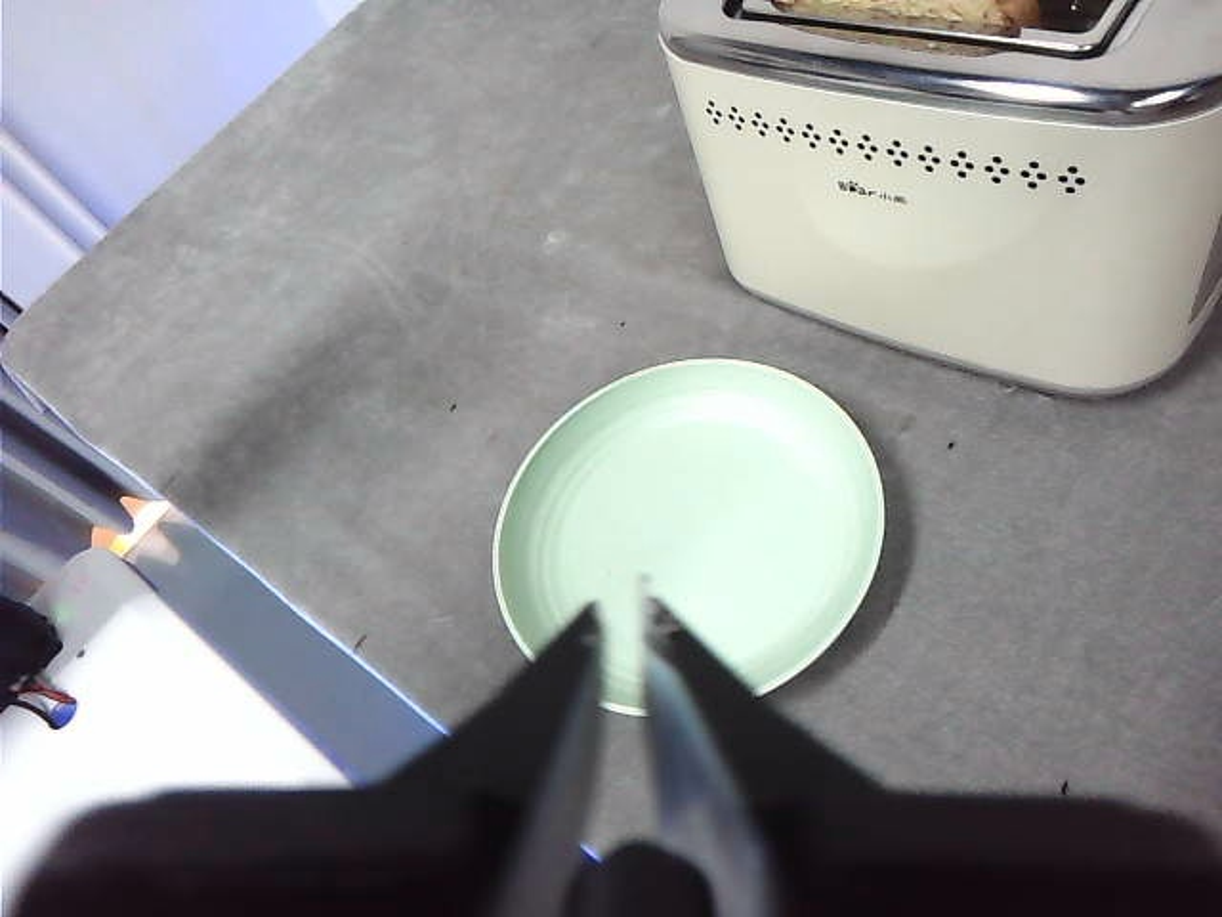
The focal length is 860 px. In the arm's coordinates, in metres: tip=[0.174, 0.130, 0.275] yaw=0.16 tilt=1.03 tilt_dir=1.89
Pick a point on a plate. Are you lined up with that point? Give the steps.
Plate: pixel (692, 526)
Where the gripper would land if lowered vertically: (796, 916)
Error right in the image ≈ -0.032 m
Error up in the image ≈ 0.177 m
Image right, in the arm's axes = (cos(yaw), sin(yaw)) = (cos(0.16), sin(0.16)) = (0.987, 0.159)
Image up, in the arm's axes = (-sin(yaw), cos(yaw)) = (-0.159, 0.987)
Move = error right × image right + error up × image up = -0.032 × (0.987, 0.159) + 0.177 × (-0.159, 0.987) = (-0.060, 0.170) m
Goal = tip + move = (0.174, 0.130) + (-0.060, 0.170) = (0.114, 0.300) m
Length of the move = √((-0.060)² + 0.170²) = 0.180 m
Lined up (within 0.02 m)? 0.180 ≥ 0.02, so no
